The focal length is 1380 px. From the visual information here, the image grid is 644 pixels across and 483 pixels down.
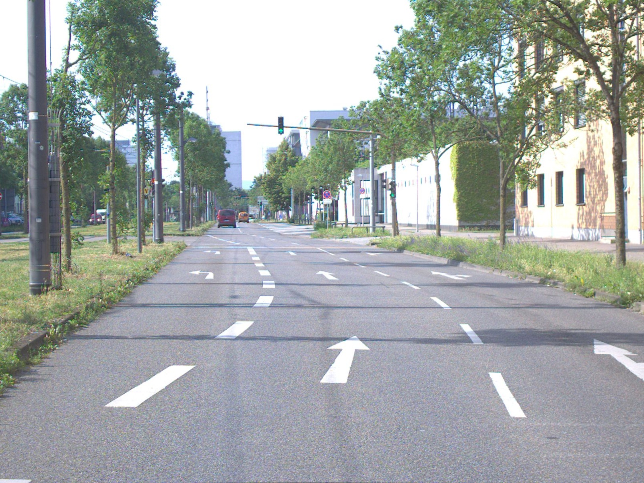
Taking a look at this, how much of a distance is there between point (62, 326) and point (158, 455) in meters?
8.47

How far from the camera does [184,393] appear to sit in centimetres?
1207

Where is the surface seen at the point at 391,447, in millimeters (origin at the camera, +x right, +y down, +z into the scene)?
(466, 1383, 9315)

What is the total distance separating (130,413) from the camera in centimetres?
1076

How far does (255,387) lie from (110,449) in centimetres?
338

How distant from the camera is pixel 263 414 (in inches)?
422

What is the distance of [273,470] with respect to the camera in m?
8.38

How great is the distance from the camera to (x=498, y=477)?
8.29 m

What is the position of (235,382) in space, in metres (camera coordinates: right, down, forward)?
(-0.81, 1.30, 12.85)

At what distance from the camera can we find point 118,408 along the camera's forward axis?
1107 cm

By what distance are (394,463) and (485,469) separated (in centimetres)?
57

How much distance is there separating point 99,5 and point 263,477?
2199cm

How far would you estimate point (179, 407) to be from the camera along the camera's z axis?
11156 mm

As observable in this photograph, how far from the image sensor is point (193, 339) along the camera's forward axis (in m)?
17.1

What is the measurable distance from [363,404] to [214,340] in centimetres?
585

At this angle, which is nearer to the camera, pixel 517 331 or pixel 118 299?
pixel 517 331

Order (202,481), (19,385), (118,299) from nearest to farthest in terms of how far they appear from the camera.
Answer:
1. (202,481)
2. (19,385)
3. (118,299)

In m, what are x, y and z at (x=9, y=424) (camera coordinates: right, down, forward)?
(-2.31, 1.34, 10.19)

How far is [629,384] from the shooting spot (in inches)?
517

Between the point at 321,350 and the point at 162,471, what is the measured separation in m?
7.42

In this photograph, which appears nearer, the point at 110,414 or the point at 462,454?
the point at 462,454

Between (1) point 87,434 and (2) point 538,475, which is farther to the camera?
(1) point 87,434

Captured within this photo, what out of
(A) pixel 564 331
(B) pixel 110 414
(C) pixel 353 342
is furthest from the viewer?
(A) pixel 564 331
